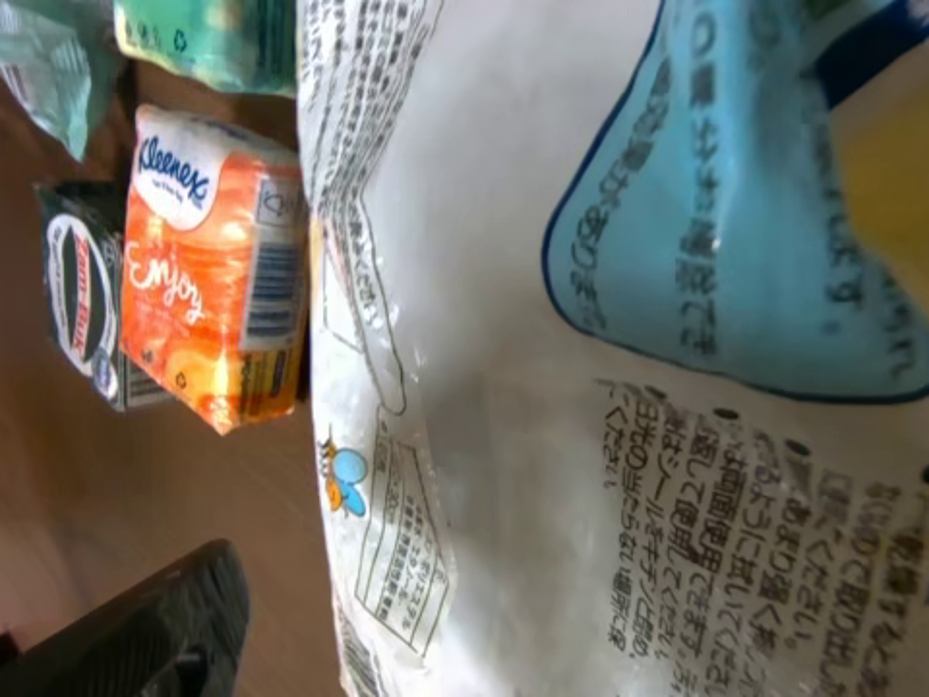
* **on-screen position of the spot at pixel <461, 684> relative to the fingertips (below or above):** Below
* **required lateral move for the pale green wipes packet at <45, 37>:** Left
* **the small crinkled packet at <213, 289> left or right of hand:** Left
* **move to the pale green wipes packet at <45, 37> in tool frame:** Left 0.152 m / up 0.078 m / forward 0.136 m
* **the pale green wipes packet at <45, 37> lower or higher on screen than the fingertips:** Higher
